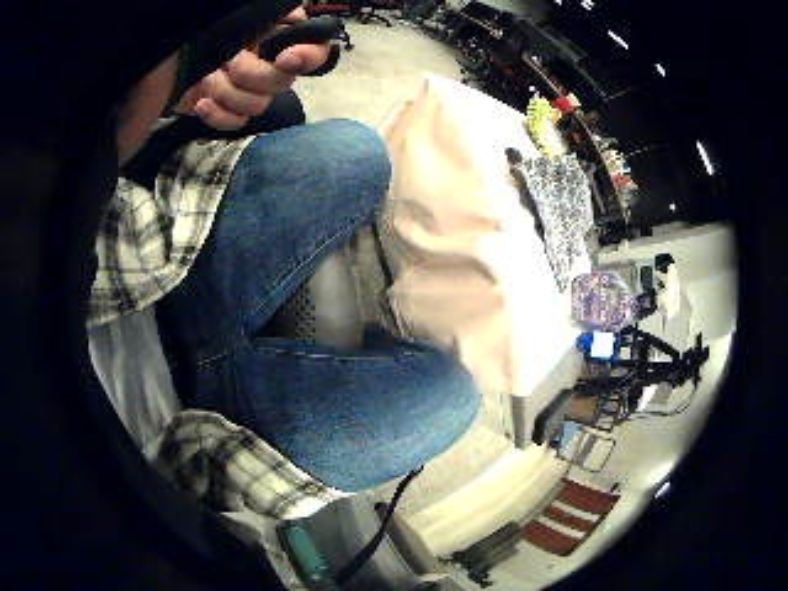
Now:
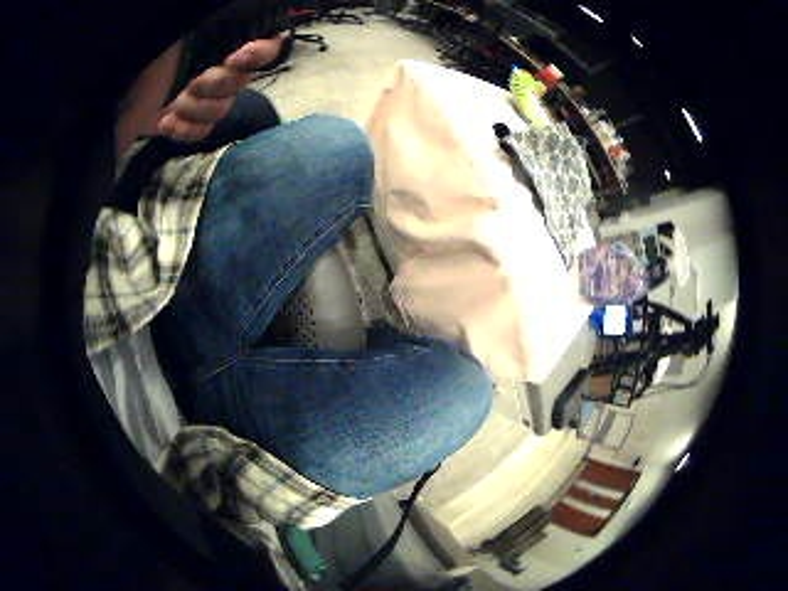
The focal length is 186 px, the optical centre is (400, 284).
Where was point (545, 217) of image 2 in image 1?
[544, 242]
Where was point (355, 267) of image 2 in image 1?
[356, 269]
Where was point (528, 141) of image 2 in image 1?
[537, 169]
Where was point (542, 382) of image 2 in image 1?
[527, 398]
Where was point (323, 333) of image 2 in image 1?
[322, 330]
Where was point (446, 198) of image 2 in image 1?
[454, 213]
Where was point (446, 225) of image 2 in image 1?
[450, 239]
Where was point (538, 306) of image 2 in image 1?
[529, 324]
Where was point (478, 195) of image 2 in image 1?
[484, 215]
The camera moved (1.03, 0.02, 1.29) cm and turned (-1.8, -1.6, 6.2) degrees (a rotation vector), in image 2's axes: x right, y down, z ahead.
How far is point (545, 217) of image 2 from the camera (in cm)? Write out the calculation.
Same point in image 1: (544, 242)
Lens distortion: too large to triangulate
Estimated depth ≈ 24.3 cm
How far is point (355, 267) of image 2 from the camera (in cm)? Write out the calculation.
Same point in image 1: (356, 269)
Lens distortion: small
Without the rotation = (356, 269) rotated by (1.8, 1.6, -6.2) degrees = (360, 268)
Shift in x = 360 - 355 = 5 px, too small to triangulate
Estimated depth ≈ 74.0 cm
